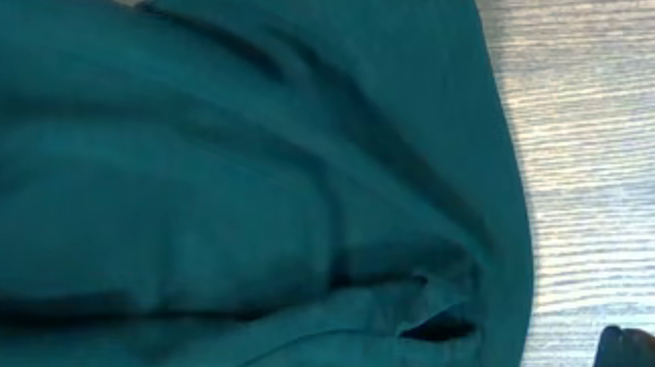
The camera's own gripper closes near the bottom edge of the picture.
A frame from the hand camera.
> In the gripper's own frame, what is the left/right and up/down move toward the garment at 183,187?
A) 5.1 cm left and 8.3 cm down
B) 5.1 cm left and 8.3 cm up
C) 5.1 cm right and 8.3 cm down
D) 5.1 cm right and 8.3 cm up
A
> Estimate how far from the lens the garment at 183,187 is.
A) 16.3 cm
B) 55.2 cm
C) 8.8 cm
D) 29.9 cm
D
